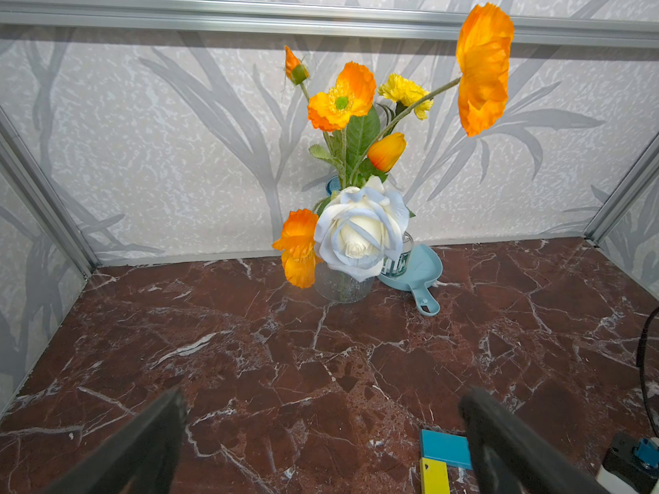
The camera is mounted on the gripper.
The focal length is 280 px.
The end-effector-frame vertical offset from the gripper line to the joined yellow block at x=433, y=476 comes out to 28.4 centimetres down.
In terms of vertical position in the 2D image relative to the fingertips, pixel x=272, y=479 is further down.
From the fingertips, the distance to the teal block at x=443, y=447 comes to 34.4 centimetres.
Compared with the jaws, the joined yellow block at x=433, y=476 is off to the right.
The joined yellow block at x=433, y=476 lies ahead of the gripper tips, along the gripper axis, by 11.1 centimetres.
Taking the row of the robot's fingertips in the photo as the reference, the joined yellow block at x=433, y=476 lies below it.
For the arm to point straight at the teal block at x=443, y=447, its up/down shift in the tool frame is 27.8 centimetres down.
